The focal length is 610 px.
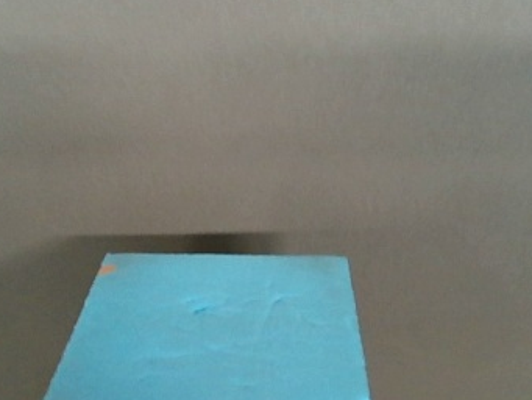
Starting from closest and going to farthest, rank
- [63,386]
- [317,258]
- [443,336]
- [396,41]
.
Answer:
[63,386] → [317,258] → [396,41] → [443,336]

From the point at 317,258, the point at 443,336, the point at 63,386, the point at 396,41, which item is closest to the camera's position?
the point at 63,386

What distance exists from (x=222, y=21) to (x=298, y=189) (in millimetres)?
53

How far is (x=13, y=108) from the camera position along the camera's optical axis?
0.535 ft

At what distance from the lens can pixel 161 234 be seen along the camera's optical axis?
181mm

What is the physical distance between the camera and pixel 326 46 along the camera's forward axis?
16.9 centimetres

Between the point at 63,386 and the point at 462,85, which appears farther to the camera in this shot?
the point at 462,85

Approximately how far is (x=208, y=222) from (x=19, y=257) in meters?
0.057

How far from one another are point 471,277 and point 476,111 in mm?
56

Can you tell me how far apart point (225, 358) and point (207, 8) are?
9.2 cm

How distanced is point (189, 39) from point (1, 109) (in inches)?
2.14

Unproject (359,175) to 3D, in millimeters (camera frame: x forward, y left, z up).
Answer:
(183, -28, 7)

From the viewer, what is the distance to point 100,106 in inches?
6.53

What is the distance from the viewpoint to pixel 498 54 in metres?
0.176

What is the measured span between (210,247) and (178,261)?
0.037 meters

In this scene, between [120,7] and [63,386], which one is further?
[120,7]

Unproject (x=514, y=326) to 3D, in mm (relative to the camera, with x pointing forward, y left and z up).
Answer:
(210, -86, -44)

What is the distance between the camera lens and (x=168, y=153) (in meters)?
0.172

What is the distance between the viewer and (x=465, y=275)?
0.200 m

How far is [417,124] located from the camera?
18.0cm

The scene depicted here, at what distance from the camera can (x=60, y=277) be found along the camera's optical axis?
0.181 m

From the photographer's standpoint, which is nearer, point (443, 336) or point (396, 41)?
point (396, 41)

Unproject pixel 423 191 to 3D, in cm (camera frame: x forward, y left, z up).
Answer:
(18.8, -4.9, 0.3)
